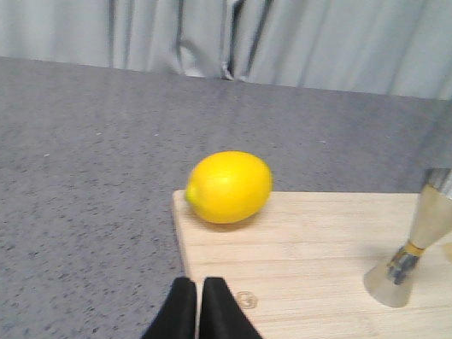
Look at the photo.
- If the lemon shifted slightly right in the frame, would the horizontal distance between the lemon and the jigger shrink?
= yes
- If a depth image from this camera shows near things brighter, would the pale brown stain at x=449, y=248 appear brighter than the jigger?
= no
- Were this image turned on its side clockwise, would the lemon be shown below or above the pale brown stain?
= above
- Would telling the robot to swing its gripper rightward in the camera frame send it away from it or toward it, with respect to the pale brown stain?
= toward it
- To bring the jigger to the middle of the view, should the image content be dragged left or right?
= left
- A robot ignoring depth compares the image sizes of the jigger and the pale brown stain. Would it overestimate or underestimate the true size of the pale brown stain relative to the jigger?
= underestimate
